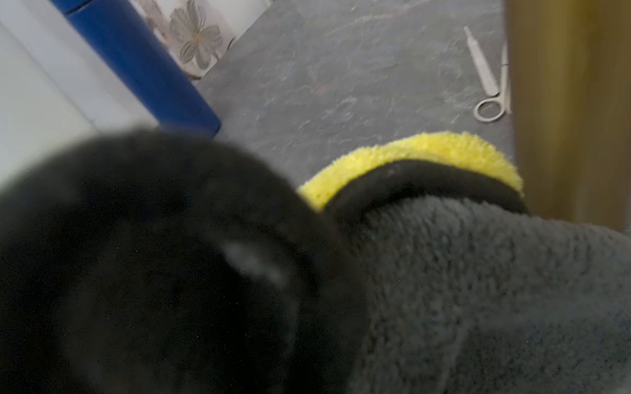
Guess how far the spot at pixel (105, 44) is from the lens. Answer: 0.392 m.
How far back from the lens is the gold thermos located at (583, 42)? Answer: 0.136 m.
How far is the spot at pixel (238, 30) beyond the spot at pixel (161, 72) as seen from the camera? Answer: 0.306 m.
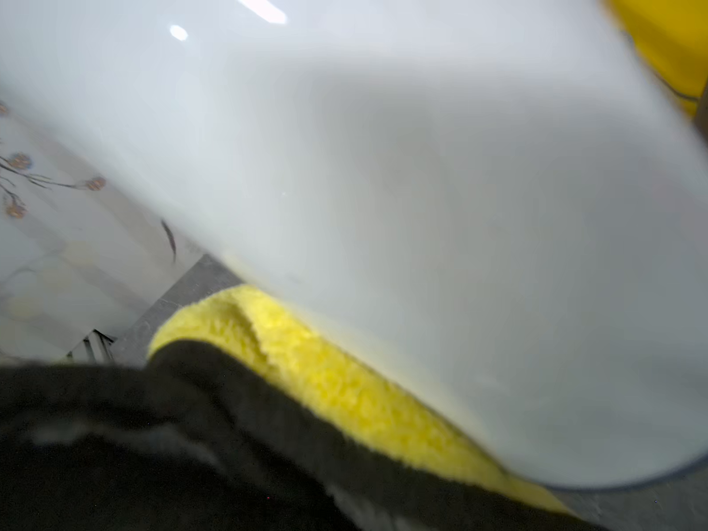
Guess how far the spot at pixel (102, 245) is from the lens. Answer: 0.478 m.
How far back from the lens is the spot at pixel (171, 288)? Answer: 0.518 m.
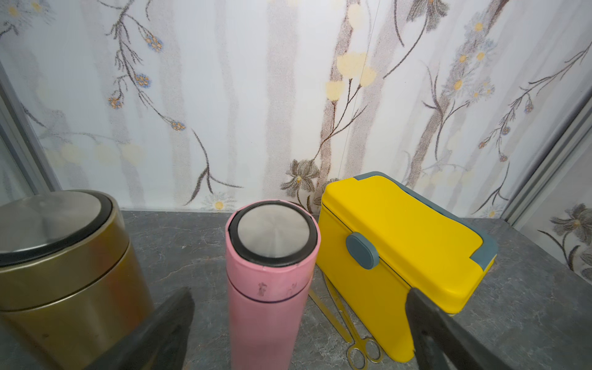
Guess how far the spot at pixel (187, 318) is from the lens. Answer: 0.086 m.
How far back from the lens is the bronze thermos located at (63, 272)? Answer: 0.103 m.
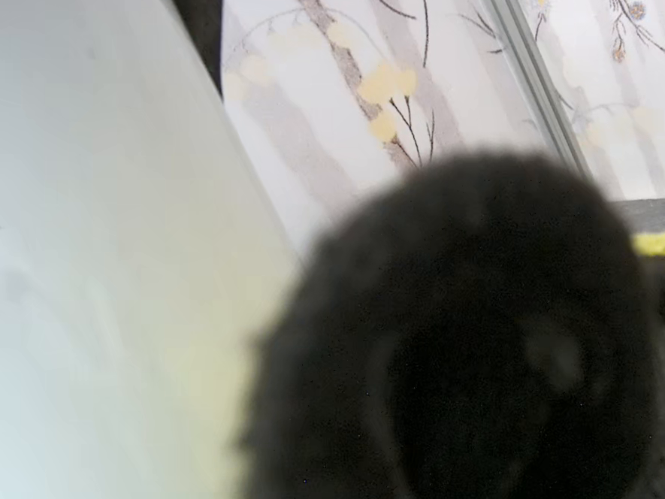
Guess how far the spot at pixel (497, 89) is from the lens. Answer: 0.755 m.
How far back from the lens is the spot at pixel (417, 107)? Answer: 0.732 m.
